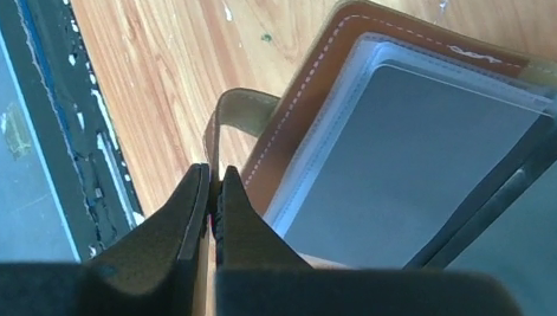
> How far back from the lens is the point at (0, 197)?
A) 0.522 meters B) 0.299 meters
A)
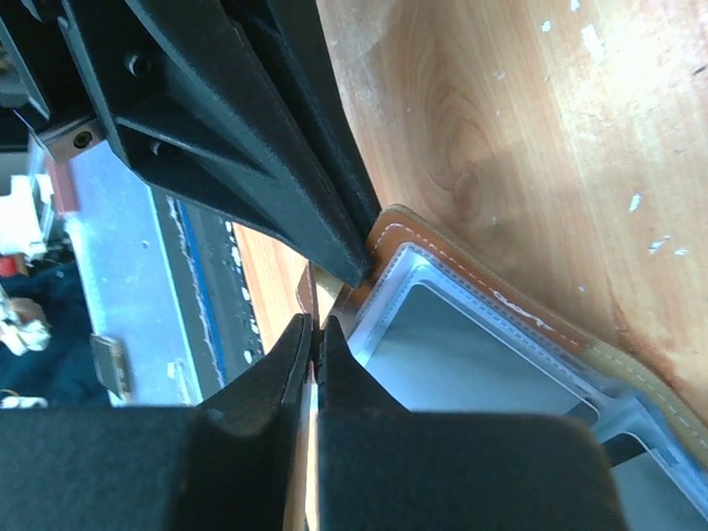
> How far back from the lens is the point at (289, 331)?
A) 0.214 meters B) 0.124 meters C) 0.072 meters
B)
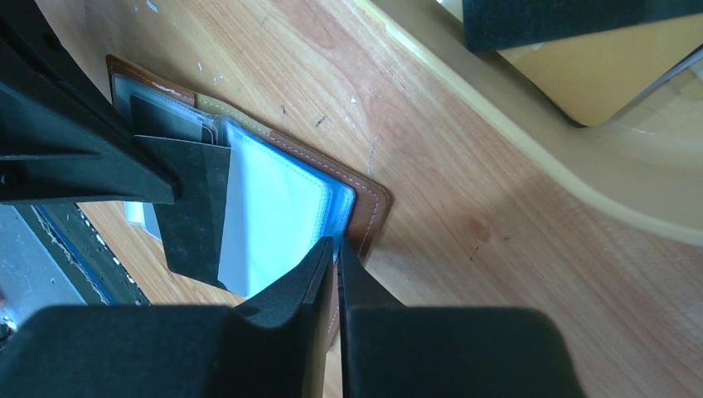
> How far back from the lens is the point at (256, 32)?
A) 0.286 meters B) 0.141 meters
B)
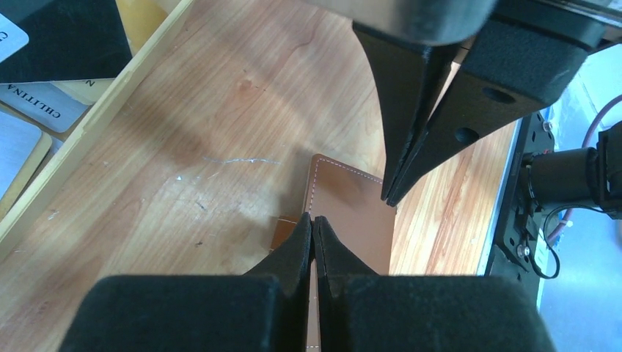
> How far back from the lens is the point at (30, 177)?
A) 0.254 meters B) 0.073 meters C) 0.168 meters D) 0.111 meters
D)
